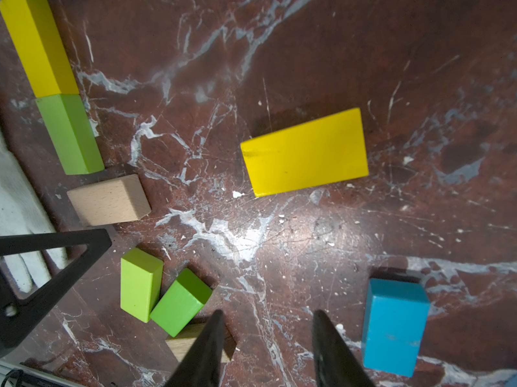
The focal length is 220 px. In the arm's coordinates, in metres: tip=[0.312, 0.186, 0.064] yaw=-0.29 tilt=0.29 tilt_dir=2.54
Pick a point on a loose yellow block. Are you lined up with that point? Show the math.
Loose yellow block: at (305, 152)
Going straight down, the gripper lands at: (292, 243)
Gap right in the image ≈ 0.006 m
Gap up in the image ≈ 0.060 m
Image right, in the arm's axes = (cos(yaw), sin(yaw)) = (cos(-0.29), sin(-0.29)) = (0.958, -0.286)
Image up, in the arm's axes = (-sin(yaw), cos(yaw)) = (0.286, 0.958)
Move = gap right × image right + gap up × image up = 0.006 × (0.958, -0.286) + 0.060 × (0.286, 0.958) = (0.023, 0.056) m
New position = tip + move = (0.312, 0.186) + (0.023, 0.056) = (0.335, 0.242) m
Distance to move = √(0.023² + 0.056²) = 0.061 m
Lined up (within 0.02 m)? 0.061 ≥ 0.02, so no
